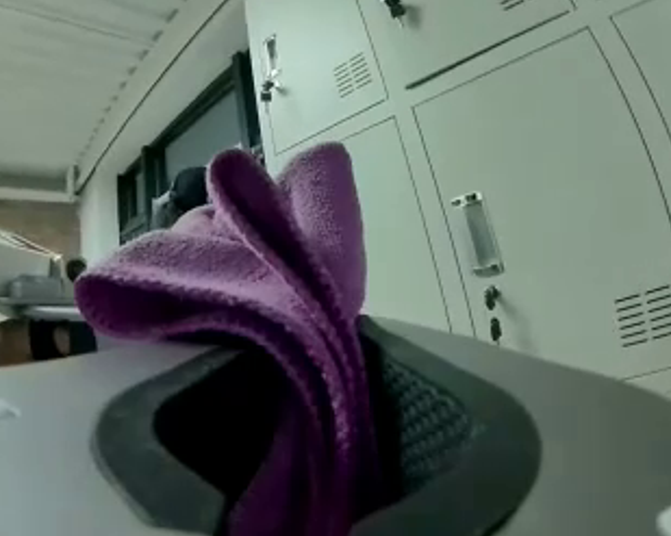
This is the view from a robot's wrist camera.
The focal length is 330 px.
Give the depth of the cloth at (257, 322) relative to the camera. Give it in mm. ~93 millimeters
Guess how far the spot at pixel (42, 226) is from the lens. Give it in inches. ~136.4 inches
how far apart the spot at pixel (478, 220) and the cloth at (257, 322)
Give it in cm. ~39.2 centimeters
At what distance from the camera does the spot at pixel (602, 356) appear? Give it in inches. ~14.0 inches
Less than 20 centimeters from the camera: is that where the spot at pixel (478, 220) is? nope
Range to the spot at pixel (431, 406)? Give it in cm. ~8.0 centimeters
